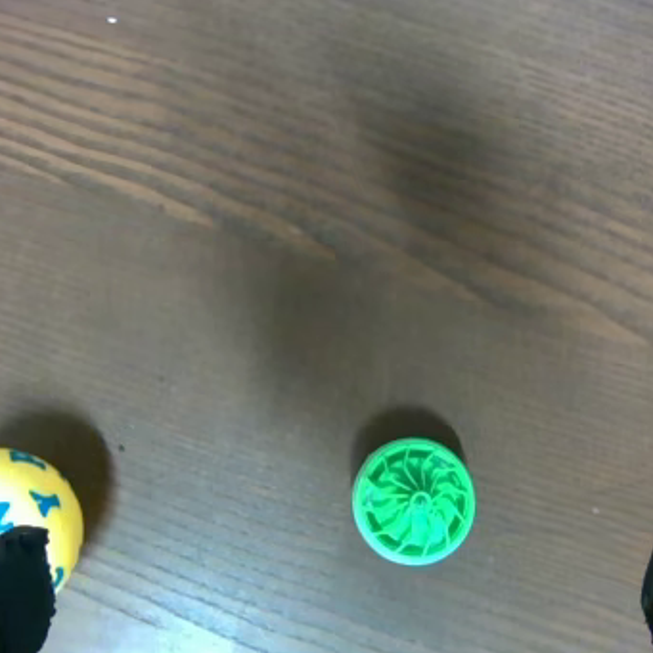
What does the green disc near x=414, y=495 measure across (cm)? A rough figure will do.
Roughly 5 cm.
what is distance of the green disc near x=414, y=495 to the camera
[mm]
About 257 mm from the camera.
